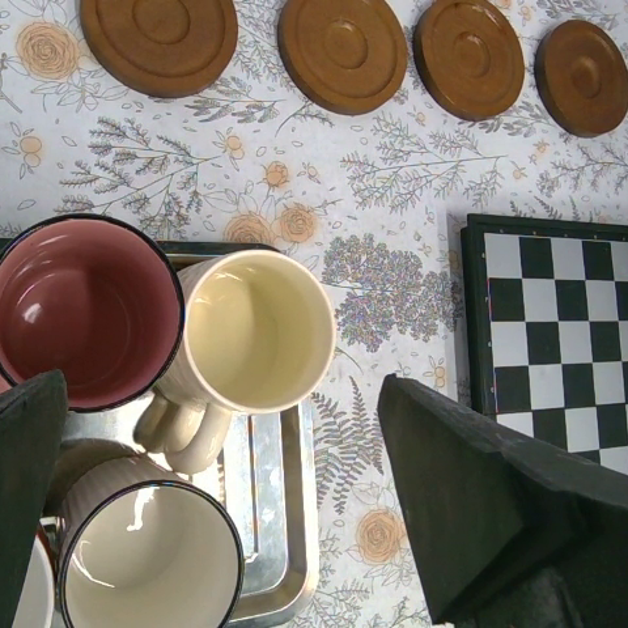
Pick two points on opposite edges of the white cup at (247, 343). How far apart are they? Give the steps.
Real size ≈ 11.7 cm
Edge pixels: (216, 457), (273, 251)
Apparent size = √((273 − 216)² + (457 − 251)²) = 214 px
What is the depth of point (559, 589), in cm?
7.1
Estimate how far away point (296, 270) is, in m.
0.32
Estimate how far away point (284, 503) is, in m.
0.39
